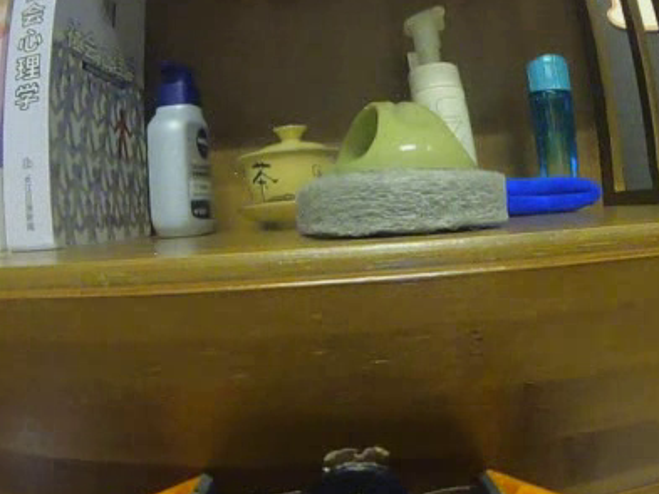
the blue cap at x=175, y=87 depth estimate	36.2 cm
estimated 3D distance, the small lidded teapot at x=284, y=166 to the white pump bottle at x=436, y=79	14.8 cm
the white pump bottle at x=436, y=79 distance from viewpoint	40.7 cm
